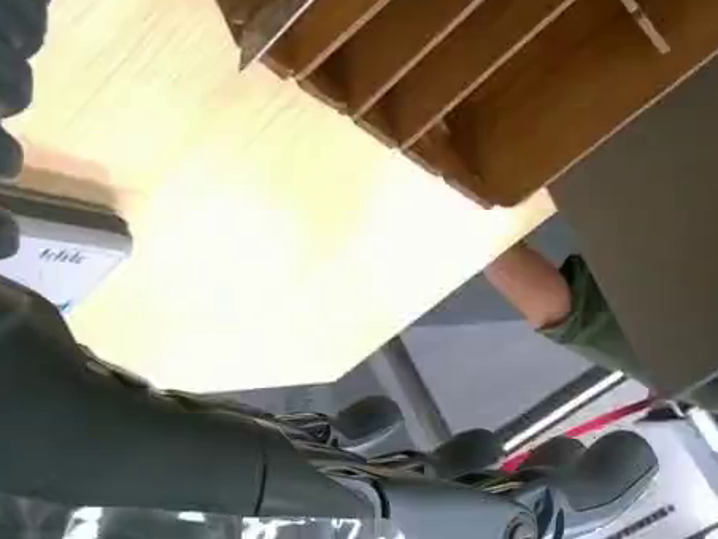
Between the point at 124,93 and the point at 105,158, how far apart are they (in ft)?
0.15

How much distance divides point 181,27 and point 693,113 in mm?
317

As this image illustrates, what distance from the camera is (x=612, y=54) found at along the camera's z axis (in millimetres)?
277

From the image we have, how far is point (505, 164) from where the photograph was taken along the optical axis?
0.30m

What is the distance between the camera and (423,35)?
0.806 feet

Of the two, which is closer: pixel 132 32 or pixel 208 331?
pixel 132 32

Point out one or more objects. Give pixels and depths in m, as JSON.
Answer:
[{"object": "organizer", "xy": [524, 21], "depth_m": 0.248}, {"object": "sensor", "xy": [61, 261], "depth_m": 0.396}]

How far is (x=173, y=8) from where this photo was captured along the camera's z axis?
0.32 meters

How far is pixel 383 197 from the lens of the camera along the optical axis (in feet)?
1.78

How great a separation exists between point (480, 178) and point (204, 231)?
230 mm

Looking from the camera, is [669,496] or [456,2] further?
[669,496]

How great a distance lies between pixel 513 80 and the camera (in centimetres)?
30.6

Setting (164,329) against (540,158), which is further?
(164,329)

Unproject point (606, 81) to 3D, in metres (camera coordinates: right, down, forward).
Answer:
(0.104, -0.080, 0.277)

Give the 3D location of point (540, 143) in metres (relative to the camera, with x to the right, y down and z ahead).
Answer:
(0.080, -0.055, 0.293)

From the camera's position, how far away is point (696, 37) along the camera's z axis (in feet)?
0.84

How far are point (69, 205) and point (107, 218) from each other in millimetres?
20

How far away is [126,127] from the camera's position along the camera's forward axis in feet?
1.22
